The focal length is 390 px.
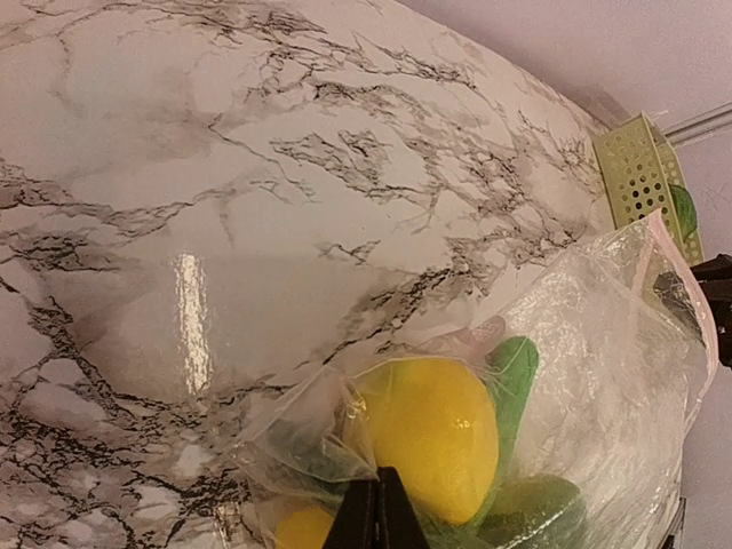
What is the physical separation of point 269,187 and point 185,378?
0.092m

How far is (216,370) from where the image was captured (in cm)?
14.4

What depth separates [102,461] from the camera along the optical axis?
110 millimetres

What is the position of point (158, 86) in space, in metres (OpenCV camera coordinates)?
(-0.101, -0.092, 0.146)

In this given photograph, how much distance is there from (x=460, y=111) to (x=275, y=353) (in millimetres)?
220

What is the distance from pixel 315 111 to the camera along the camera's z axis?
19.3cm

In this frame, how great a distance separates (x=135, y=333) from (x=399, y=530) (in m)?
0.119

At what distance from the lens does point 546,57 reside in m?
0.358

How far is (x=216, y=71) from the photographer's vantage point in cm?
16.4

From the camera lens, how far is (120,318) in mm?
126

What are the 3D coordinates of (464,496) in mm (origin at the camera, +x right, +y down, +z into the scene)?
(31, 74, 116)

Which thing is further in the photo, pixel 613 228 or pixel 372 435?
pixel 613 228

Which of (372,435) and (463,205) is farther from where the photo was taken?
(463,205)

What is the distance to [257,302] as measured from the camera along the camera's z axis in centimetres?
15.9

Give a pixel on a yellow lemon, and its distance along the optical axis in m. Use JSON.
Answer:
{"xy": [429, 429], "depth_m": 0.123}

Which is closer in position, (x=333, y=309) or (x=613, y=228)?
(x=333, y=309)

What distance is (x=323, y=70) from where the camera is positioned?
20.2 cm

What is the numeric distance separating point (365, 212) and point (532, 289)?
146 mm
